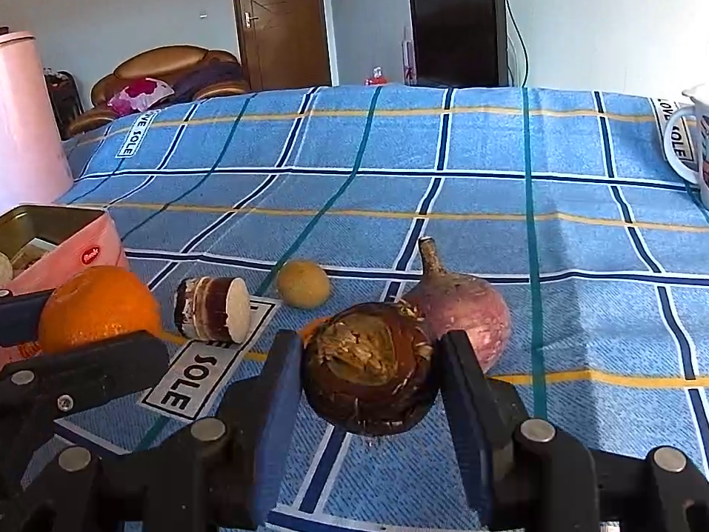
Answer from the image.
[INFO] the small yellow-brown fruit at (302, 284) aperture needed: 3 centimetres
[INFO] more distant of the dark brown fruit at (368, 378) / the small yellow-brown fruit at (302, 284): the small yellow-brown fruit
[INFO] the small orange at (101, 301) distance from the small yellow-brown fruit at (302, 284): 12 centimetres
